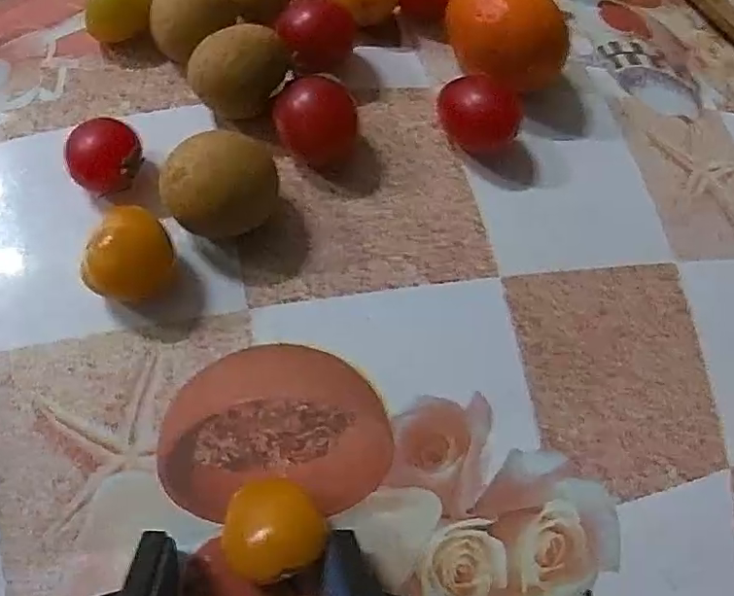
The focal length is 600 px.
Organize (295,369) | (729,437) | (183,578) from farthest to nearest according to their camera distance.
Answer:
(729,437), (295,369), (183,578)

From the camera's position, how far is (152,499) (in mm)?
119

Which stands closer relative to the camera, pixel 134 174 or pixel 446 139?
pixel 134 174

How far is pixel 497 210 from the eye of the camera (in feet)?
0.537

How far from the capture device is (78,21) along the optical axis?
163 millimetres

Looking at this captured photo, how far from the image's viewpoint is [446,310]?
0.149m

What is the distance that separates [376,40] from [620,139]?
0.086 metres

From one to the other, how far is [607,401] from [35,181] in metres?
0.162

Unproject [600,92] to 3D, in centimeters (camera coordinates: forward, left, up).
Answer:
(19.3, -8.4, 7.4)

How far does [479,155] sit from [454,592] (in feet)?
0.384

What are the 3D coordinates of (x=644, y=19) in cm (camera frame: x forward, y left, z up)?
(22.1, -12.4, 12.2)

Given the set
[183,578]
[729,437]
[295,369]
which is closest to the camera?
[183,578]

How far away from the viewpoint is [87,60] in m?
0.158

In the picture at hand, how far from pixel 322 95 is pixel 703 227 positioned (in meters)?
0.133

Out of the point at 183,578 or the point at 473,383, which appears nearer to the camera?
the point at 183,578

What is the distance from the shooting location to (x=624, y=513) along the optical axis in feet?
0.460

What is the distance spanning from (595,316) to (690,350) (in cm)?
3.7

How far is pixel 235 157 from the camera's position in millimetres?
128

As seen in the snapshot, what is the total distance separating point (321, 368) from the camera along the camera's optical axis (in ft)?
0.450

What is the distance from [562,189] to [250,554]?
133 mm

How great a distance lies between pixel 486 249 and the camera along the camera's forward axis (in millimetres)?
158

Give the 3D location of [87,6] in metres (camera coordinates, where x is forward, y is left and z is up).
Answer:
(0.147, 0.076, 0.089)
